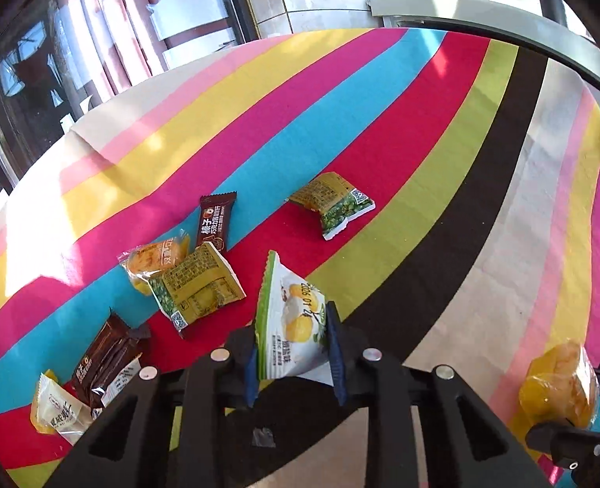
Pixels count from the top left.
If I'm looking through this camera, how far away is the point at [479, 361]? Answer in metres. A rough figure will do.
Approximately 0.10 metres.
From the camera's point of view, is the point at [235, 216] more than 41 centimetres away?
No
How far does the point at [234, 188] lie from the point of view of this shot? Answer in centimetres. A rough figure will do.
Depth: 22 centimetres.
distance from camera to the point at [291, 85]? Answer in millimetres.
Somewhere near 224 millimetres.
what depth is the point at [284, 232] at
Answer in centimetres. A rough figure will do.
It's roughly 20 centimetres from the lens.
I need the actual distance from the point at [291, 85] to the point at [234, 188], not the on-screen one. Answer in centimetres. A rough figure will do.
Straight line: 13 centimetres.
